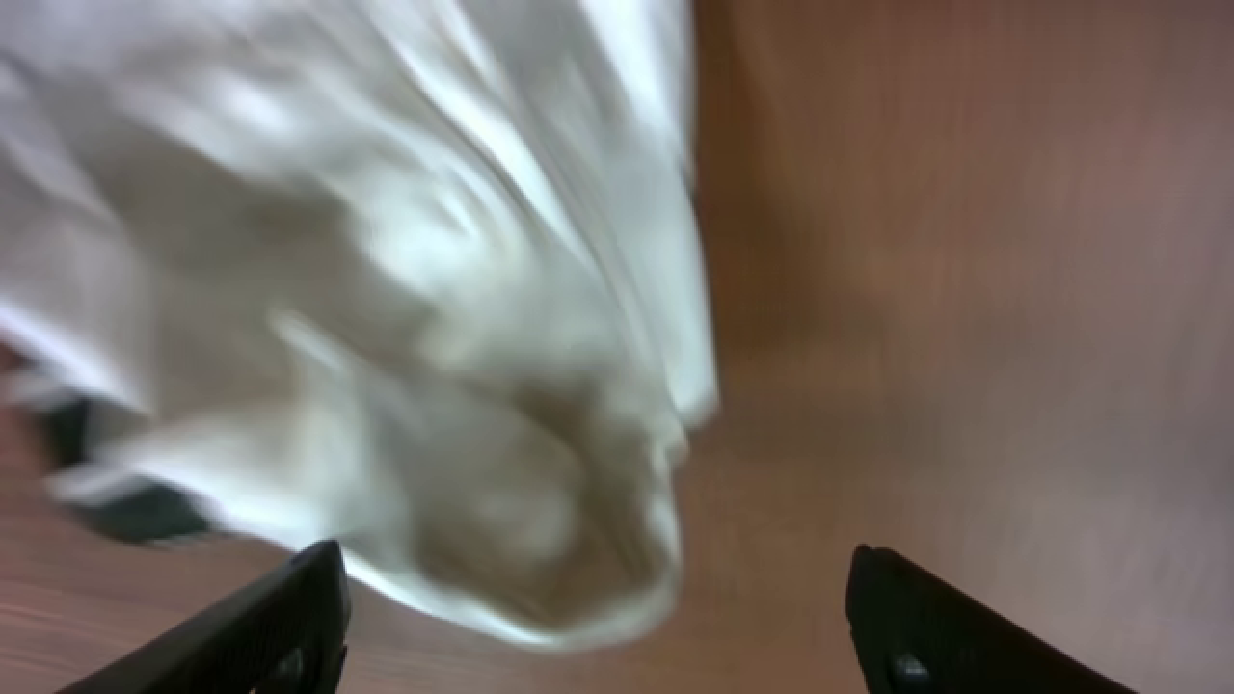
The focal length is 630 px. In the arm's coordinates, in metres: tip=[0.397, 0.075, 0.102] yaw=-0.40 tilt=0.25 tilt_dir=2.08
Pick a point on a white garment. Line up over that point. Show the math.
White garment: pixel (349, 243)
Where the gripper would land: (679, 366)
Offset right in the image: about -0.112 m
Offset up in the image: about 0.034 m
Image right, in the arm's axes = (cos(yaw), sin(yaw)) = (cos(-0.40), sin(-0.40)) = (0.921, -0.389)
Image up, in the arm's axes = (-sin(yaw), cos(yaw)) = (0.389, 0.921)
Move = offset right * image right + offset up * image up = -0.112 * (0.921, -0.389) + 0.034 * (0.389, 0.921) = (-0.090, 0.075) m
New position = tip + move = (0.397, 0.075) + (-0.090, 0.075) = (0.307, 0.150) m
Distance to move = sqrt((-0.090)^2 + 0.075^2) = 0.117 m
Lined up already (within 0.02 m)? 0.117 >= 0.02, so no
